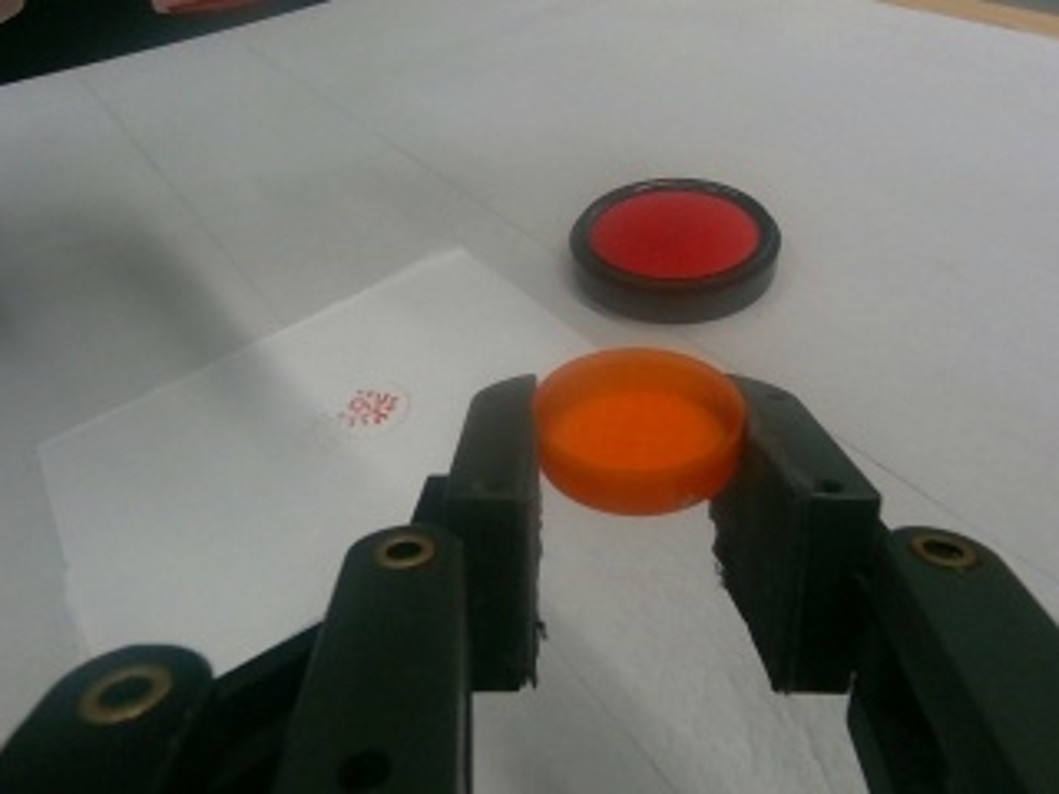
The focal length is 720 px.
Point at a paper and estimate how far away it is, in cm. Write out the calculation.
Location: (223, 487)
Endpoints: (71, 586), (584, 341)
Apparent span = sqrt((584 - 71)^2 + (586 - 341)^2) = 569 px
Physical span: about 14.9 cm
Distance = focal length * physical span / apparent span = 720 * 14.9 / 569 = 18.9 cm
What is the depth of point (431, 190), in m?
0.297
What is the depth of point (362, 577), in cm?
6.5
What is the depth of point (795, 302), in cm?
22.7
